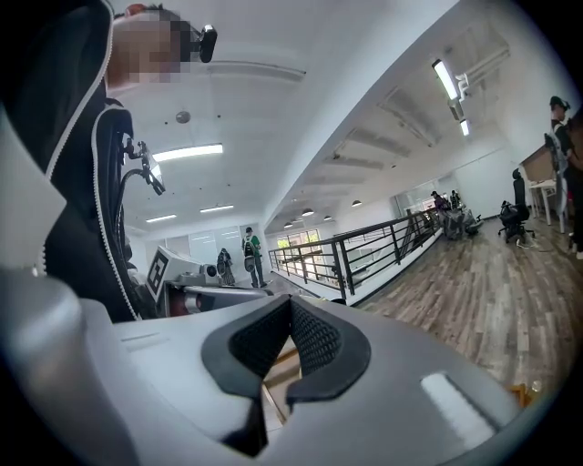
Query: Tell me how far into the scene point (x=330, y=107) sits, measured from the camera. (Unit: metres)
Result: Depth: 1.285 metres.
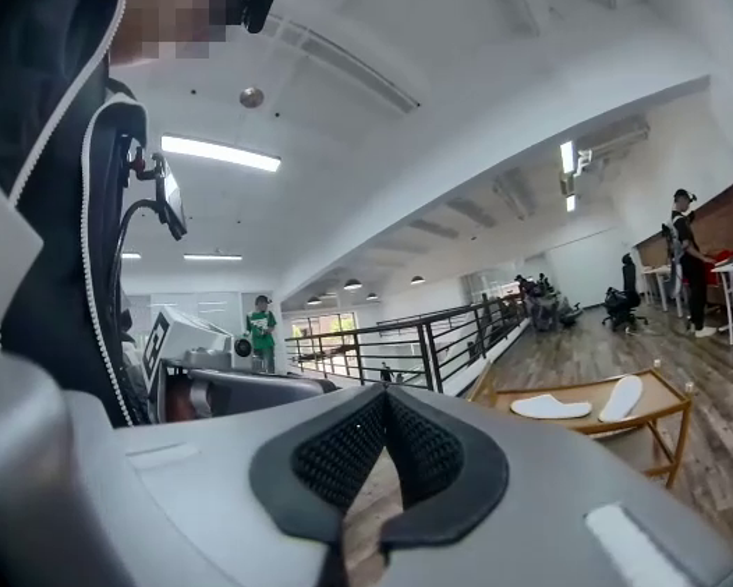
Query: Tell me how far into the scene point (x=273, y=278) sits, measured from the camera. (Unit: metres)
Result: Depth: 5.617 metres.
